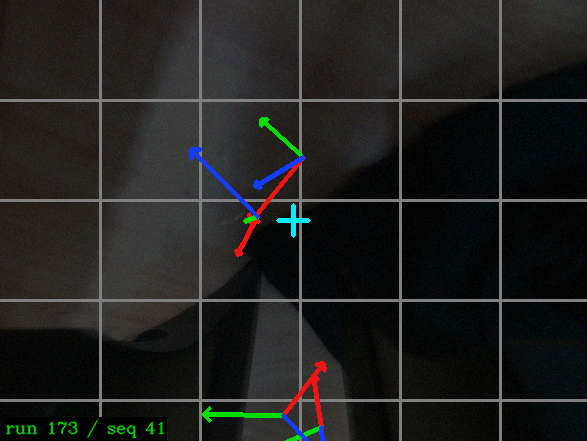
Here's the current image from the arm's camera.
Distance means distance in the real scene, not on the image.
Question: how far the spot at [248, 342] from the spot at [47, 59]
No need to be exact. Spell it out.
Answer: eleven centimetres

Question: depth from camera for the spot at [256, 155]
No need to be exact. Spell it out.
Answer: thirteen centimetres

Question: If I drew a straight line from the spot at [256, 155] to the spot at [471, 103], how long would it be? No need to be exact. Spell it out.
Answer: eight centimetres

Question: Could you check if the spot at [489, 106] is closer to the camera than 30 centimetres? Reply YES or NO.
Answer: YES

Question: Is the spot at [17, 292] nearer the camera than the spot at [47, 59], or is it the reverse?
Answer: the spot at [47, 59]

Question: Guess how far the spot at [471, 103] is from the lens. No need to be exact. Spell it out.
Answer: thirteen centimetres

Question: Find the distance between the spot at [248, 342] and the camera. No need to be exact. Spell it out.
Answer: twelve centimetres

